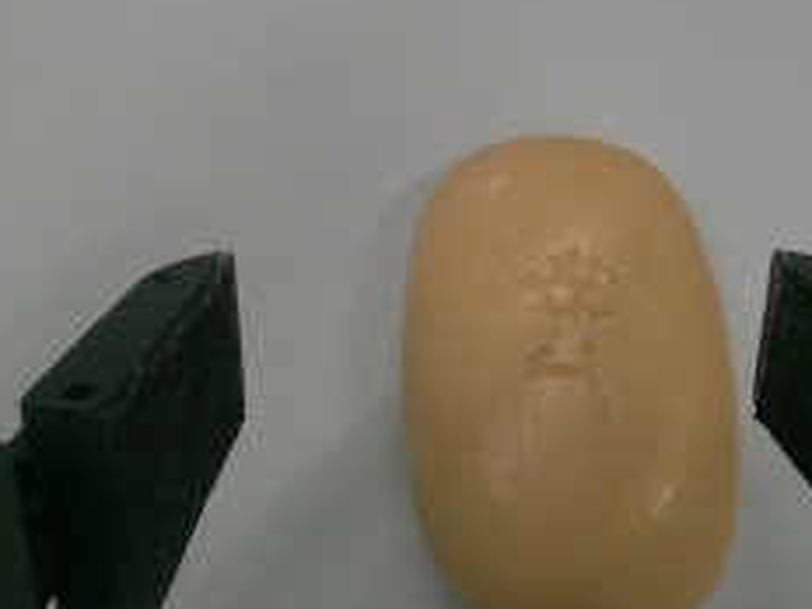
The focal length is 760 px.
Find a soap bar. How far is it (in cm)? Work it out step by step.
Pixel: (572, 390)
Edges: (404, 386), (733, 386)
Span in pixels = 733 - 404 = 329 px
True span ≈ 5.7 cm
Depth = focal length × true span / span in pixels = 760 × 5.7 / 329 = 13.2 cm
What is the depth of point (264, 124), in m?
0.182
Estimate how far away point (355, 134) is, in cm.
18.0
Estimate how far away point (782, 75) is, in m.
0.182
